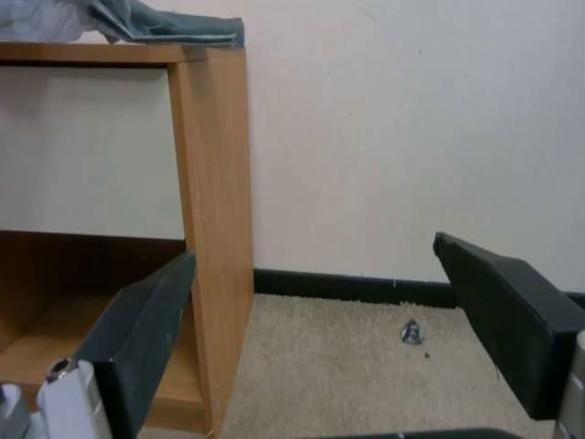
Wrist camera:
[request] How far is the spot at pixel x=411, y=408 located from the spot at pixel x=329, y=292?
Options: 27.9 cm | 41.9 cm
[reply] 27.9 cm
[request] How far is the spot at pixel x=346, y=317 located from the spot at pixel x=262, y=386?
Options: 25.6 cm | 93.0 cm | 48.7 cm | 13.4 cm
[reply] 25.6 cm
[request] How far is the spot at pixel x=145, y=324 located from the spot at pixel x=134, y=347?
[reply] 0.7 cm
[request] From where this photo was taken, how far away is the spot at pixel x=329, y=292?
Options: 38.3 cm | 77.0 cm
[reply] 77.0 cm
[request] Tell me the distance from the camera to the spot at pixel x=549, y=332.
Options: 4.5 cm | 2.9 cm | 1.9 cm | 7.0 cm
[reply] 7.0 cm
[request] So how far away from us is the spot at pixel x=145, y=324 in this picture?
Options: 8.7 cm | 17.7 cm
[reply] 8.7 cm
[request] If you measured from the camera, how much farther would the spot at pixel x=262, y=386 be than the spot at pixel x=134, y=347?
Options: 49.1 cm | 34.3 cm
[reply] 49.1 cm
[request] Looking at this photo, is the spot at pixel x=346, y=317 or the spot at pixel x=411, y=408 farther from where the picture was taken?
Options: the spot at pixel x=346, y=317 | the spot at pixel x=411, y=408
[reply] the spot at pixel x=346, y=317
